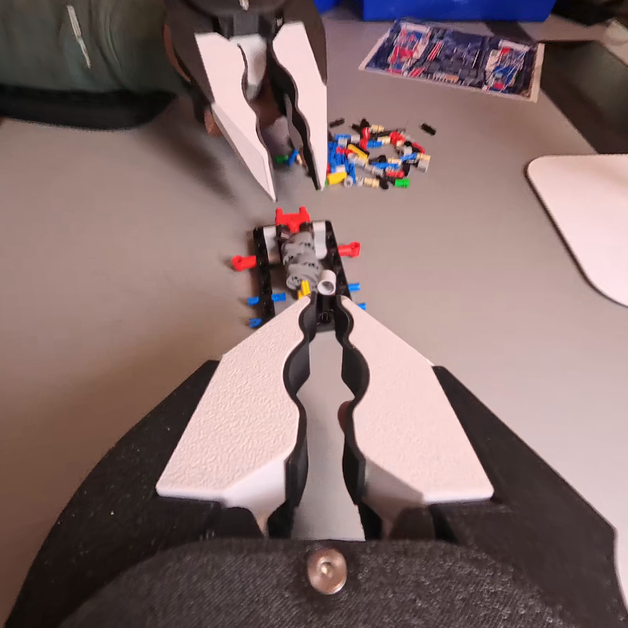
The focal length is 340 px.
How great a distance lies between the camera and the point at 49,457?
0.567ft

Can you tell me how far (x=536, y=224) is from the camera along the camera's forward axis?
26.3cm

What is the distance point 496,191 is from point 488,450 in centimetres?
28.0

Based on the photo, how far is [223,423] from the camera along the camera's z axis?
77 mm

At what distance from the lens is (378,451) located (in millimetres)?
69

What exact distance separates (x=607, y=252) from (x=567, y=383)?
0.393 feet

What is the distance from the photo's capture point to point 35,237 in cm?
26.2

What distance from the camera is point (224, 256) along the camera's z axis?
0.816 ft

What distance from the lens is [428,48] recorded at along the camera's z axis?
0.45m

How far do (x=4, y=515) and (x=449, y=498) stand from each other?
0.658ft

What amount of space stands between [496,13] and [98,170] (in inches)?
22.15

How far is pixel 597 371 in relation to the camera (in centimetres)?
19.1

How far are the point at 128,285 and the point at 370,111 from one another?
11.43 inches

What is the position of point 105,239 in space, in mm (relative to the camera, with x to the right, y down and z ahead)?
(-151, -53, 260)

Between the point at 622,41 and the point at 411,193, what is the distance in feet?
1.51

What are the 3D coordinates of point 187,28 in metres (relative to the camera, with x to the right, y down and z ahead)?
(-0.075, -0.170, 0.218)

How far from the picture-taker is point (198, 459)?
6.9 cm

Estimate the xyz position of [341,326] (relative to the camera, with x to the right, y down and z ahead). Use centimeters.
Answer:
(1.0, 0.5, 12.6)
